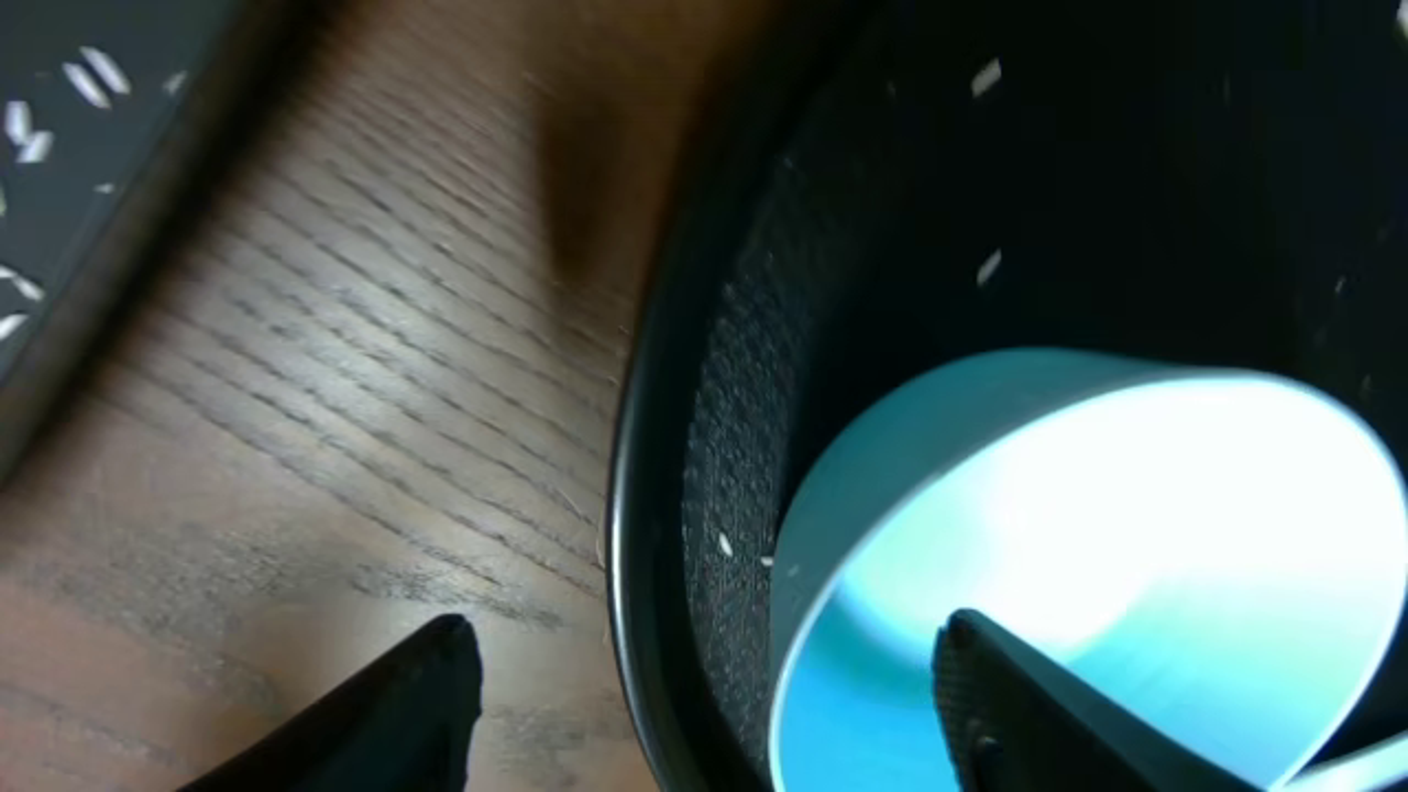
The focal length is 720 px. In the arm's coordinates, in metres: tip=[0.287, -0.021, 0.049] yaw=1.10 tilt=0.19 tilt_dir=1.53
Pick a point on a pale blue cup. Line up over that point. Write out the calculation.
Pale blue cup: at (1127, 502)
Spot straight below the gripper: (660, 477)
Gap right in the image ≈ 0.094 m
Gap up in the image ≈ -0.006 m
Image right, in the arm's axes = (cos(yaw), sin(yaw)) = (cos(1.10), sin(1.10)) = (0.454, 0.891)
Image up, in the arm's axes = (-sin(yaw), cos(yaw)) = (-0.891, 0.454)
Move = gap right × image right + gap up × image up = 0.094 × (0.454, 0.891) + (-0.006) × (-0.891, 0.454) = (0.048, 0.081) m
New position = tip + move = (0.287, -0.021) + (0.048, 0.081) = (0.335, 0.060) m
Length of the move = √(0.048² + 0.081²) = 0.094 m
Already lined up (within 0.02 m)? 0.094 ≥ 0.02, so no
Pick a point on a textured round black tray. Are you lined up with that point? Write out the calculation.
Textured round black tray: at (1136, 205)
Spot straight below the gripper: (660, 477)
Gap right in the image ≈ 0.097 m
Gap up in the image ≈ 0.050 m
Image right, in the arm's axes = (cos(yaw), sin(yaw)) = (cos(1.10), sin(1.10)) = (0.454, 0.891)
Image up, in the arm's axes = (-sin(yaw), cos(yaw)) = (-0.891, 0.454)
Move = gap right × image right + gap up × image up = 0.097 × (0.454, 0.891) + 0.050 × (-0.891, 0.454) = (-0.001, 0.109) m
New position = tip + move = (0.287, -0.021) + (-0.001, 0.109) = (0.286, 0.088) m
Length of the move = √((-0.001)² + 0.109²) = 0.109 m
Lined up (within 0.02 m)? 0.109 ≥ 0.02, so no
